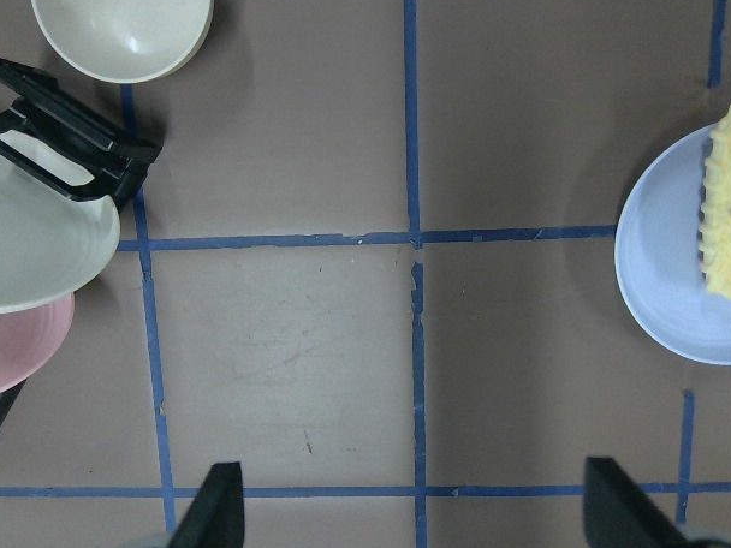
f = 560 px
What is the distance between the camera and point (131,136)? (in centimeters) About 46.7 centimeters.
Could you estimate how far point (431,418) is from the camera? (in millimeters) About 511 millimeters.
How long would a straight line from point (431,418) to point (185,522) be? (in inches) About 16.3 inches.
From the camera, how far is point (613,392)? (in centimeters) About 49.9 centimeters.
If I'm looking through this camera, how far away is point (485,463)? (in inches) About 20.3 inches.
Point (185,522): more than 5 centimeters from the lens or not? Yes.
